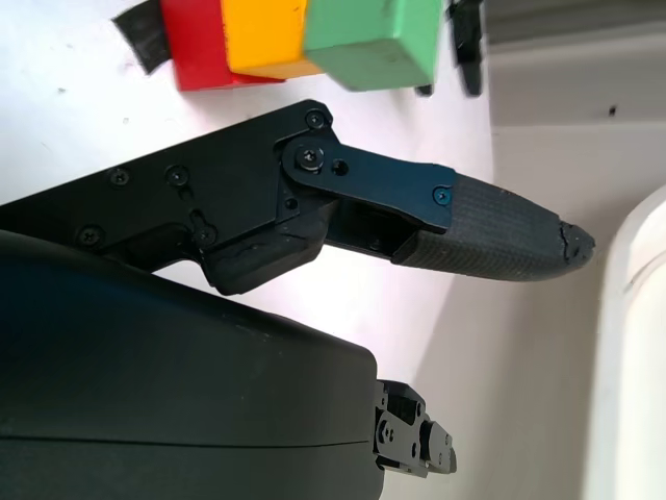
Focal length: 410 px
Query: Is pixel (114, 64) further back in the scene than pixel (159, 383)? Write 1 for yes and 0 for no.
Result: 1
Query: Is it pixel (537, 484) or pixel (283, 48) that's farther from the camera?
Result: Pixel (537, 484) is farther.
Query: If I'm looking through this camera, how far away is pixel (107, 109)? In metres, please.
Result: It's roughly 0.209 m from the lens.
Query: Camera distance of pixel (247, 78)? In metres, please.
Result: Its depth is about 0.225 m.
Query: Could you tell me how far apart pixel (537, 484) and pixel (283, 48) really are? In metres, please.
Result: The distance is about 0.655 m.
